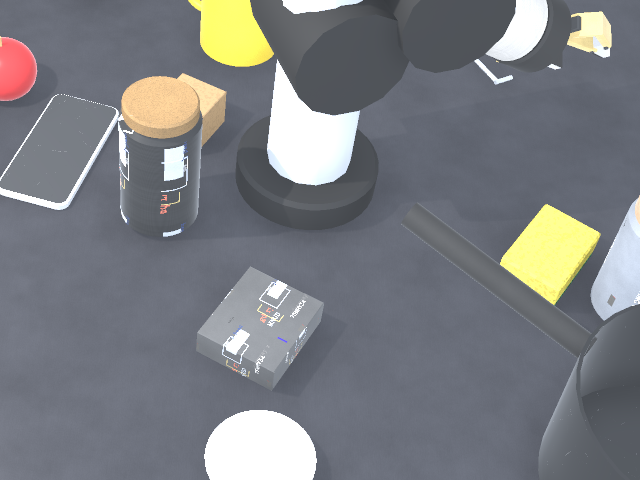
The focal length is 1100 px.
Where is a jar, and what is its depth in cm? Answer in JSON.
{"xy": [160, 155], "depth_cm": 91.2}
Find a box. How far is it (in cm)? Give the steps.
Pixel: (259, 327)
Edge pixels: (235, 371), (282, 282)
Size in the image = √((282 − 235)² + (371 − 282)²) = 101 px
True size ≈ 8.9 cm
Distance from the camera = focal length × true size ÷ size in the image = 1100 × 8.9 ÷ 101 = 96.9 cm
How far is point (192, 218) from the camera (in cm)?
99.7
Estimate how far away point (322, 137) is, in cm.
96.8
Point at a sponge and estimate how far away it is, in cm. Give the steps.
Pixel: (551, 252)
Edge pixels: (525, 230), (579, 271)
Size in the image = √((579 − 525)² + (271 − 230)²) = 68 px
True size ≈ 6.1 cm
Distance from the camera = focal length × true size ÷ size in the image = 1100 × 6.1 ÷ 68 = 98.7 cm
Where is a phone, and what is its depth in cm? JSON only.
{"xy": [58, 152], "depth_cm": 104.0}
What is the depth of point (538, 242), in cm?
100.3
